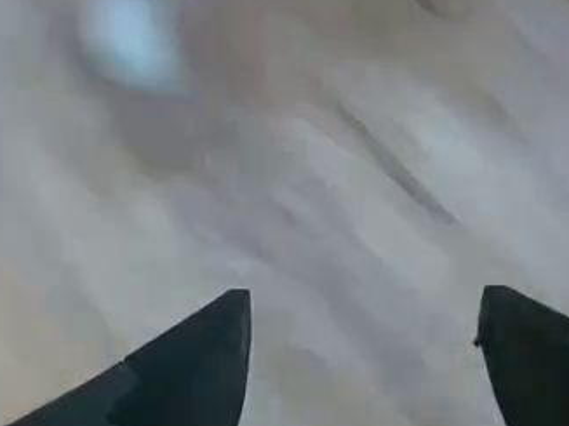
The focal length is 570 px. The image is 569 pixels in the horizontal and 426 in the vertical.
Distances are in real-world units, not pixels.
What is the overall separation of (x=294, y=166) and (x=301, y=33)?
0.231 feet

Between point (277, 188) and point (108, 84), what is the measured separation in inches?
3.97

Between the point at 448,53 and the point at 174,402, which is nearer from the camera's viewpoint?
the point at 174,402

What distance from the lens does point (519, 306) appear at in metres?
0.092

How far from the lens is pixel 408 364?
26.2 cm

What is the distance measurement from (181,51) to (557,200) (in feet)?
0.670

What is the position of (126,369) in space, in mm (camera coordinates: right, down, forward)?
(-20, 19, 71)

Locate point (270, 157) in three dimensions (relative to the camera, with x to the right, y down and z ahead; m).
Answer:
(-0.006, -0.028, 0.282)

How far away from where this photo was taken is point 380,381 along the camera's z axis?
26.1 centimetres

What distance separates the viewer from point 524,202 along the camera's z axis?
0.899ft

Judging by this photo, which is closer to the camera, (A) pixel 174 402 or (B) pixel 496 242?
(A) pixel 174 402

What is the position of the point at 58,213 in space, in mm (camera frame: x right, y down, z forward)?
(-109, 0, 279)

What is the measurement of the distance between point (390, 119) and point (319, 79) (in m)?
0.042

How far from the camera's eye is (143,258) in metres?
0.275

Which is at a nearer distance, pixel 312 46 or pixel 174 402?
pixel 174 402

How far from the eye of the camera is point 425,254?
27.0cm

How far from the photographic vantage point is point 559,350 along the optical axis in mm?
77

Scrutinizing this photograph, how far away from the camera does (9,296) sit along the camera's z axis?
0.894 feet

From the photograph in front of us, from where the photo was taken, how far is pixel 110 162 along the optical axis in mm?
282

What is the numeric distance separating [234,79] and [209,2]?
44mm
